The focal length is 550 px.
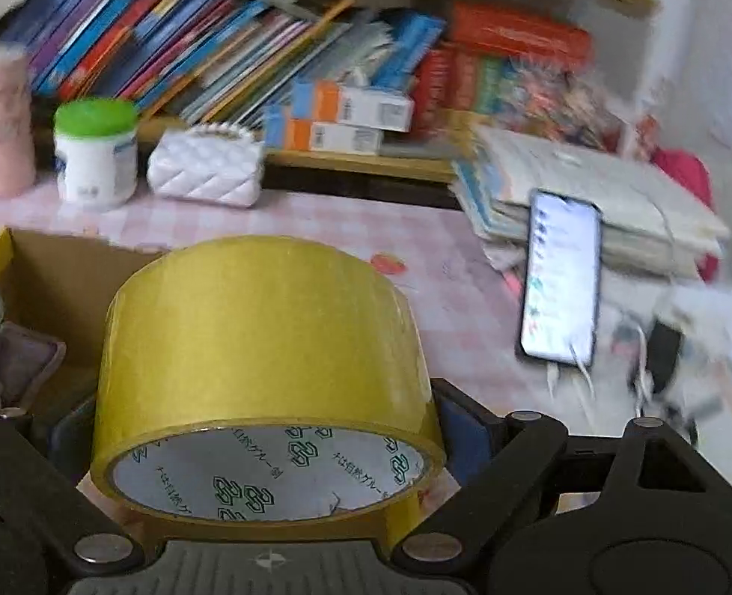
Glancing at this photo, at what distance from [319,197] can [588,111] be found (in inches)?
16.12

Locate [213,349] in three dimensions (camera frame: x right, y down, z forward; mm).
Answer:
(-25, 9, 92)

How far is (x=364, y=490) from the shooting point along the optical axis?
5.23 inches

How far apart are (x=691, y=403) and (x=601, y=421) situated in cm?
11.5

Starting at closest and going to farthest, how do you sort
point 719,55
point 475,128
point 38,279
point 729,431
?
point 38,279
point 729,431
point 475,128
point 719,55

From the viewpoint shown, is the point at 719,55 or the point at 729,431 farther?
the point at 719,55

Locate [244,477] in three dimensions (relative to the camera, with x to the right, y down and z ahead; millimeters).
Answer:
(-29, 45, 133)

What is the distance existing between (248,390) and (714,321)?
1.859ft

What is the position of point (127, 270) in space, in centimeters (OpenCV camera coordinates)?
(-15.2, -1.6, 33.6)

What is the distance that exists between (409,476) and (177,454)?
5.4cm

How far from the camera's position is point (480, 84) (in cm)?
77.1

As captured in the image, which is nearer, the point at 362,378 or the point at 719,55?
the point at 362,378

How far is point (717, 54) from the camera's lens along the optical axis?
95.1 cm

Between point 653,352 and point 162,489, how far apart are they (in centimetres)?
45.5

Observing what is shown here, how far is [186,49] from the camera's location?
63.2cm

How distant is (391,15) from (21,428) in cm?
72.9

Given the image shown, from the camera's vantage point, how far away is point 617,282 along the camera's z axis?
521mm

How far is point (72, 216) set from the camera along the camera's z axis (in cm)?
53.7

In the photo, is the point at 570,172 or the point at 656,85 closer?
the point at 570,172

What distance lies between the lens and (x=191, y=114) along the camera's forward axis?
683 mm

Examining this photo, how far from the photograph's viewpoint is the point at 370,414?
94 mm

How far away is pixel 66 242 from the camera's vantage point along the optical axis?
31.9cm

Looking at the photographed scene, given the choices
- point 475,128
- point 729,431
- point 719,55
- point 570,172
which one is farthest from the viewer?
point 719,55
